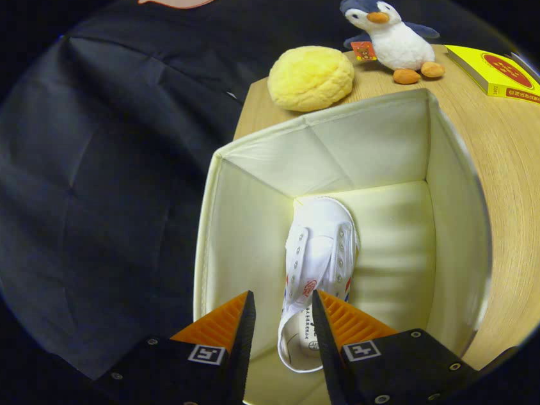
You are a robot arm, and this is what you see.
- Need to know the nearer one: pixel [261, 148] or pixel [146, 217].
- Pixel [261, 148]
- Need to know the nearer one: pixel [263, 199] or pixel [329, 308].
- Pixel [329, 308]
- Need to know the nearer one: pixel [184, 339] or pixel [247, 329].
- Pixel [184, 339]
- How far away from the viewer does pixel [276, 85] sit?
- Around 0.306 m
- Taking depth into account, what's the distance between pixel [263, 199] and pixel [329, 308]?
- Around 0.161 m
